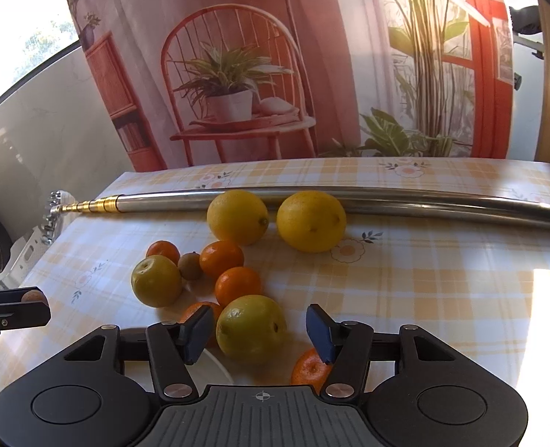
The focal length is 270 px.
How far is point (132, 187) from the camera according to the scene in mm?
477

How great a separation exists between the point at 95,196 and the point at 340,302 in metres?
1.359

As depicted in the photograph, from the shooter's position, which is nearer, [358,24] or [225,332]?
[225,332]

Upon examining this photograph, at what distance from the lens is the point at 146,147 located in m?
0.880

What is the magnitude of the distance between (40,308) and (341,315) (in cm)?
22.5

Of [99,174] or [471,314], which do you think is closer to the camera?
[471,314]

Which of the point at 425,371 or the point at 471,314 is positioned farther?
the point at 471,314

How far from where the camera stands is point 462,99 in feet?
1.479

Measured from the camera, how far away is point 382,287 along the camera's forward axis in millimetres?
202

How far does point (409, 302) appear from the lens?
0.185m

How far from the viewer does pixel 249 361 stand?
0.159 metres

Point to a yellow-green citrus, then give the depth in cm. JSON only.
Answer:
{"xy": [251, 331], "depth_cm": 15.5}

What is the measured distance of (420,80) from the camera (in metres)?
0.478

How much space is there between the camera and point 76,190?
1.103m

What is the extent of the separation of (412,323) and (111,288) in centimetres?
29.9

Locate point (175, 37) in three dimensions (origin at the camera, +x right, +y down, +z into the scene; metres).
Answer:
(-0.255, -0.506, 0.583)

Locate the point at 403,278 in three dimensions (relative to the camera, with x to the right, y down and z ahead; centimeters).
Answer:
(10.4, 4.3, 20.4)

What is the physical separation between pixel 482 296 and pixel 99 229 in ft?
1.637
